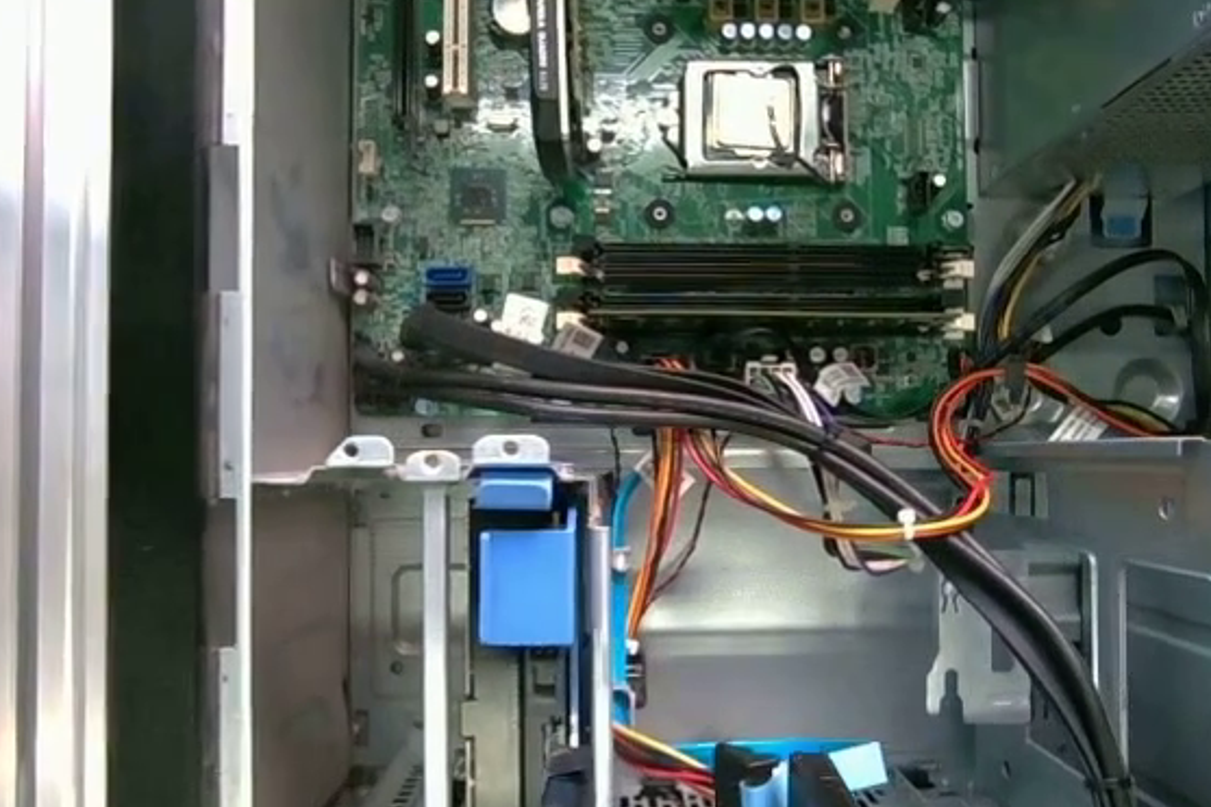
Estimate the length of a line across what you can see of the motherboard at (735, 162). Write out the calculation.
True size ≈ 24.2 cm
Opposite edges: (355, 162), (964, 162)
Apparent size = 964 - 355 = 609 px
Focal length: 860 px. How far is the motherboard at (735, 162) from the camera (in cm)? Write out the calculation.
Depth = focal length × true size / apparent size = 860 × 24.2 / 609 = 34.2 cm
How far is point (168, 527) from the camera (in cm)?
17.6
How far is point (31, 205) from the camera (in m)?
0.347
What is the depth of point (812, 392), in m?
0.322
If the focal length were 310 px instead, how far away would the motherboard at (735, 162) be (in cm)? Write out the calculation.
Depth = focal length × true size / apparent size = 310 × 24.2 / 609 = 12.3 cm
